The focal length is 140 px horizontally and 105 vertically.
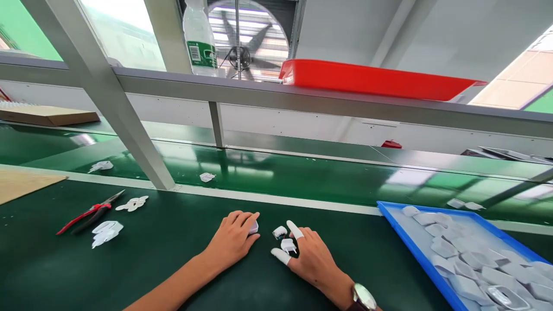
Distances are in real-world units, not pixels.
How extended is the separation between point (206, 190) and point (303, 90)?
516 mm

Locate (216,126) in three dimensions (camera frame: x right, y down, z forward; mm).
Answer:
(-341, -220, 762)

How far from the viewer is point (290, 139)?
1998 millimetres

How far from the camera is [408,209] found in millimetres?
477

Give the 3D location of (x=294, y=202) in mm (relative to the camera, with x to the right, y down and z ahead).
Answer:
(57, 202, 445)

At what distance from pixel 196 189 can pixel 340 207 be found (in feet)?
1.692

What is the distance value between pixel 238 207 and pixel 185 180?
282mm

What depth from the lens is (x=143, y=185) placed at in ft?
1.646

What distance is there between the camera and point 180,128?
143.4 centimetres

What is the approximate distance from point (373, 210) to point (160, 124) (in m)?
1.782

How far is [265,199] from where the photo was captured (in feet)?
1.552

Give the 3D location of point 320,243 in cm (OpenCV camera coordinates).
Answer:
(10.1, 26.9, 31.5)

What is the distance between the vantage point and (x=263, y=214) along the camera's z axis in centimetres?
41.6

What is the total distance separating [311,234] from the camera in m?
0.331

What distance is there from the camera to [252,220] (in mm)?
352

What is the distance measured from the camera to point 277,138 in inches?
76.84
